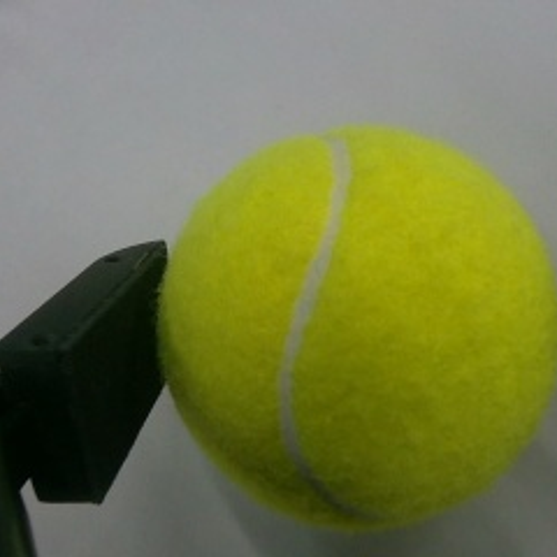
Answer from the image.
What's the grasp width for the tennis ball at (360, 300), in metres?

I'd estimate 0.055 m.

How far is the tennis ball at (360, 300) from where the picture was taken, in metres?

0.061 m from the camera.

